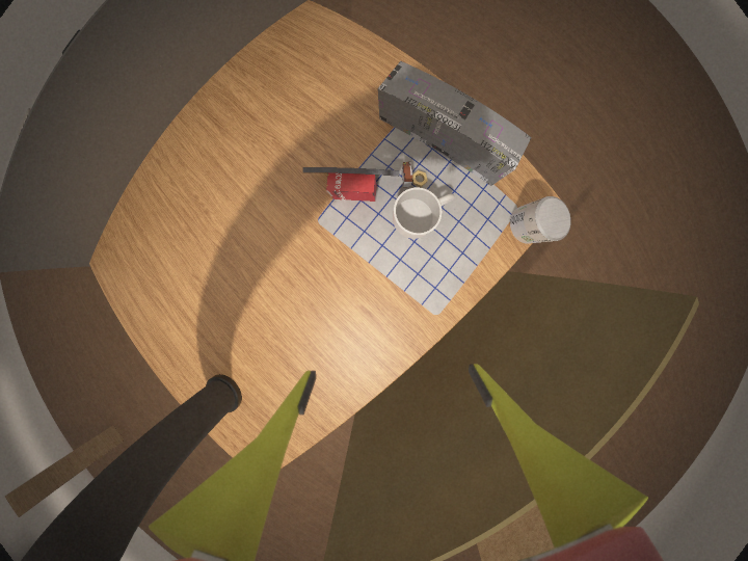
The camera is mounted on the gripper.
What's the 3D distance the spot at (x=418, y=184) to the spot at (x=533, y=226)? About 215 mm
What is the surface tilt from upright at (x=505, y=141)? About 90°
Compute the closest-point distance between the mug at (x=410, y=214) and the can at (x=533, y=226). About 125 mm
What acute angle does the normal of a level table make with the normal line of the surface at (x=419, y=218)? About 0°
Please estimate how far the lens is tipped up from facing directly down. About 5°
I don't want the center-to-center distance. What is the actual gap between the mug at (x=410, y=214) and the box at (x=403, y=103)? About 74 mm
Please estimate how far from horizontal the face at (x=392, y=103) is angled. About 90°
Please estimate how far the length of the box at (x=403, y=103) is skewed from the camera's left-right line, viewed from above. About 32°
